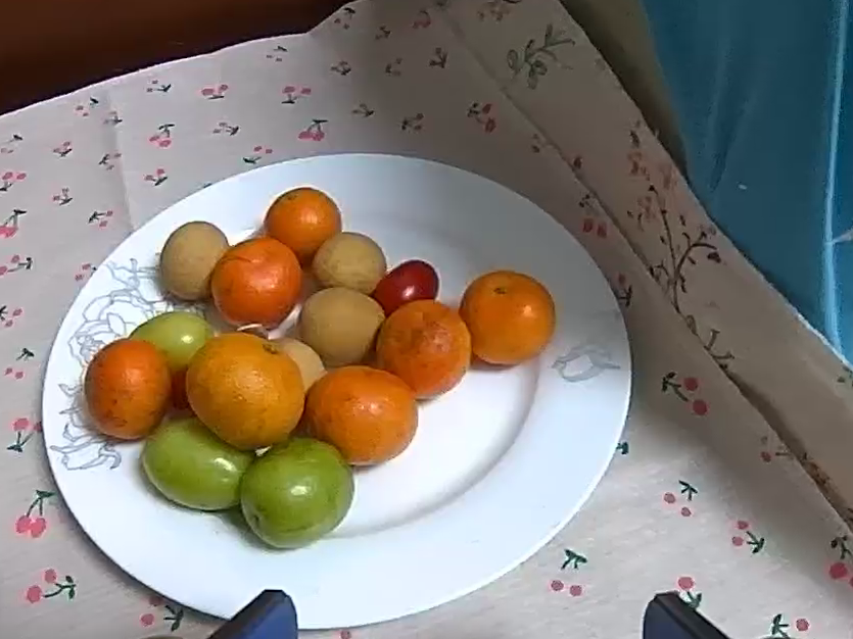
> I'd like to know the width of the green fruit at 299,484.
Approx. 32 mm.
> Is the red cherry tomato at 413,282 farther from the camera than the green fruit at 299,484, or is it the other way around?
The red cherry tomato.
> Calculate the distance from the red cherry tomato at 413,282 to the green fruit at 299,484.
Approx. 91 mm.
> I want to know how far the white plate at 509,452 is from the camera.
Approx. 238 mm.
